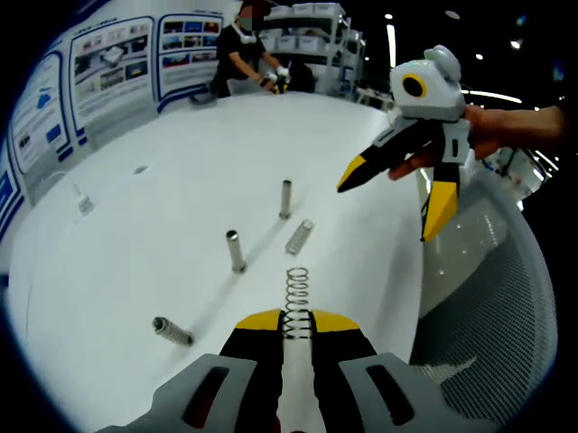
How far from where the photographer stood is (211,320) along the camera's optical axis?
0.16 metres

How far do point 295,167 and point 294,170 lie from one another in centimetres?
1.3

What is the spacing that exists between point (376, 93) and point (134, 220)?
20.178 ft

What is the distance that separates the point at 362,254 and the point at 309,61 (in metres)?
2.86

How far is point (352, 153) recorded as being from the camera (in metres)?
0.47

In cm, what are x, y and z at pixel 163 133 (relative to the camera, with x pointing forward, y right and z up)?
(52.9, -47.0, 31.7)

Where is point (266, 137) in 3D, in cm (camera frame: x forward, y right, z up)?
(49.7, -7.0, 23.3)

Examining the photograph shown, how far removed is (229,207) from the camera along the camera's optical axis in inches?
11.01

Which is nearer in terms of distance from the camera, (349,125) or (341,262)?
(341,262)

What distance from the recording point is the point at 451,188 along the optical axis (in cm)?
10.2

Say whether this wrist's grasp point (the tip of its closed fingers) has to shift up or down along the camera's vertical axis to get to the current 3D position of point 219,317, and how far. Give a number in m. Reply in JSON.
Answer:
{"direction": "down", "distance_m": 0.038}

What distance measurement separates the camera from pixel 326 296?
0.637 ft

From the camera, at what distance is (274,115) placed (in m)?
0.69

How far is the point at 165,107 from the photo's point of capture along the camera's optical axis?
1.55m

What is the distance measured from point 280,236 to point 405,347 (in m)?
0.21

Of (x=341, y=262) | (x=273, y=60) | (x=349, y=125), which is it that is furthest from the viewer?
(x=273, y=60)

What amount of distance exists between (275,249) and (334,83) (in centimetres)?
290.1

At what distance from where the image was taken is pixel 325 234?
259 mm

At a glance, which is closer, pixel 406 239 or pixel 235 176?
pixel 406 239

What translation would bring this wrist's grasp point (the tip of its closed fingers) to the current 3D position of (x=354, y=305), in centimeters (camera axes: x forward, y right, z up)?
(7.2, 6.5, -3.4)

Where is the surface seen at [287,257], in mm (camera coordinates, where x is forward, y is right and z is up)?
(226, -5, -44)

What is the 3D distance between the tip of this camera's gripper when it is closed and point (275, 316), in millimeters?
24

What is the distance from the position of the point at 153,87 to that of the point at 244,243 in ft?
7.46

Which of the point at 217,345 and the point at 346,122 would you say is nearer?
the point at 217,345

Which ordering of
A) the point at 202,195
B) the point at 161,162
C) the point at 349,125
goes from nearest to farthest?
the point at 202,195, the point at 161,162, the point at 349,125

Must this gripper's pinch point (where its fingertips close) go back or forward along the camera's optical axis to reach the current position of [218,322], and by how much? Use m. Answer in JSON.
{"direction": "forward", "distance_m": 0.045}

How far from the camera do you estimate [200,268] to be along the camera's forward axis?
0.662ft
